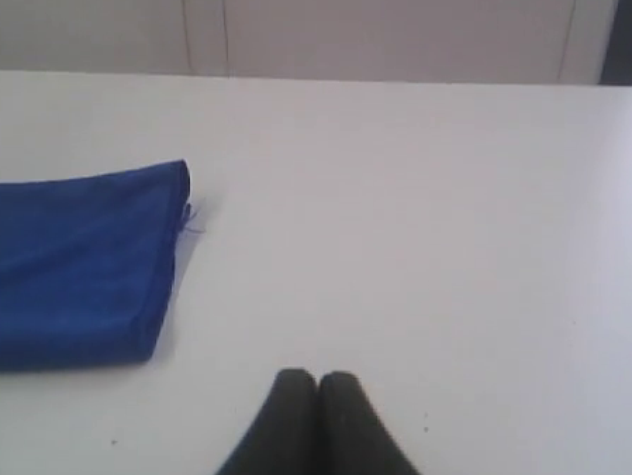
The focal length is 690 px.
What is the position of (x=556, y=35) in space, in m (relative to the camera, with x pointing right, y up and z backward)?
(0.316, 0.264, -0.918)

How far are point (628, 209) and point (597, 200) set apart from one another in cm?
2.1

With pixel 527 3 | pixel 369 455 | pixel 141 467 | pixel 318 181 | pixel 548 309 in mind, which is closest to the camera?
pixel 369 455

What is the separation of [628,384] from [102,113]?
19.70 inches

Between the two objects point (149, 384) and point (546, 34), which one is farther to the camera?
point (546, 34)

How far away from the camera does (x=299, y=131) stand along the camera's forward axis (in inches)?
23.96

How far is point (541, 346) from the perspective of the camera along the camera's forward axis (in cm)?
37.2

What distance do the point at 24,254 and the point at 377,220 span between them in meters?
0.230

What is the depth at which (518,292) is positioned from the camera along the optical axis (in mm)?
412

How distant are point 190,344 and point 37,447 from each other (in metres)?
0.091

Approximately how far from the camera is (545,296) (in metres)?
0.408

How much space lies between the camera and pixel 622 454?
311mm

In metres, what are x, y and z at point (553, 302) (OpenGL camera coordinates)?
(0.138, -0.038, -0.404)

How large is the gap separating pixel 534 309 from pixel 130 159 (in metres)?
0.340

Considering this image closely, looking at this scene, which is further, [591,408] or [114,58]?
[114,58]

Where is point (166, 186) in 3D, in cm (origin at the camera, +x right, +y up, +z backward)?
(-10.1, 3.4, -47.1)

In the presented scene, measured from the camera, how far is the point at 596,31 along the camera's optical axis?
91.7 centimetres

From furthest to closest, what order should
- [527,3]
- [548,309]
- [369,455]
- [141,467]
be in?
[527,3] > [548,309] > [141,467] > [369,455]

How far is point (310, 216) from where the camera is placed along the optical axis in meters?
0.488

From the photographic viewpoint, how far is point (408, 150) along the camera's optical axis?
575 mm

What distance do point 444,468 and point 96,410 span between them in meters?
0.167

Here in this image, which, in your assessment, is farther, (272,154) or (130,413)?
(272,154)

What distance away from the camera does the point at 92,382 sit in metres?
0.355
